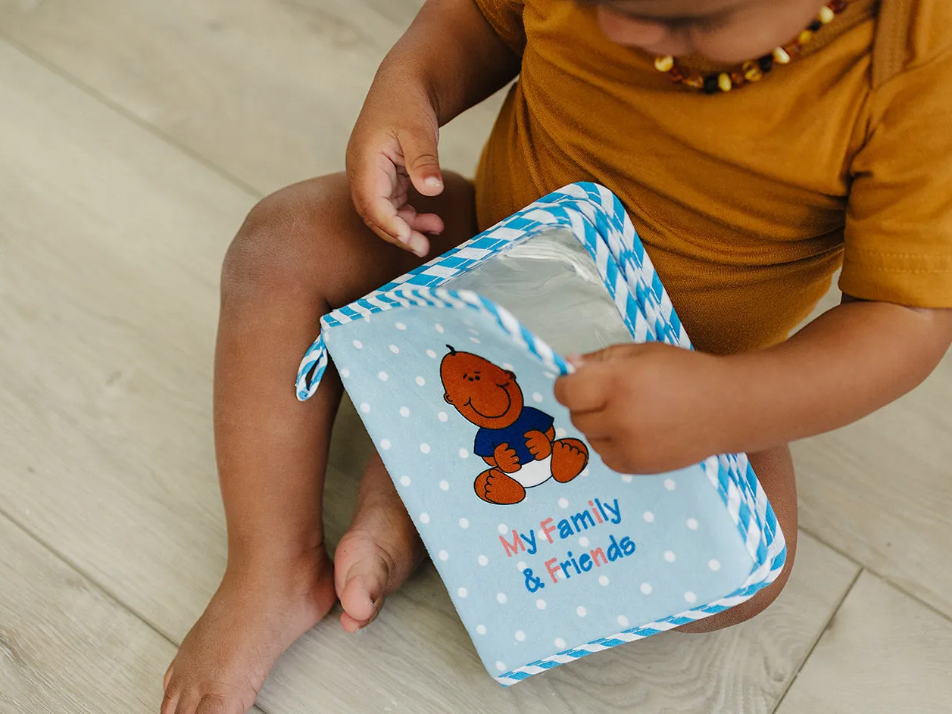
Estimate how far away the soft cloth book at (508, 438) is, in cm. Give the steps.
Endpoints: (435, 258), (628, 643)
Physical size ≈ 23.1 cm
Size in pixels = √((628 − 435)² + (643 − 258)²) = 431 px
Focal length ≈ 1000 px
Distance = focal length × physical size / size in pixels = 1000 × 23.1 / 431 = 53.6 cm
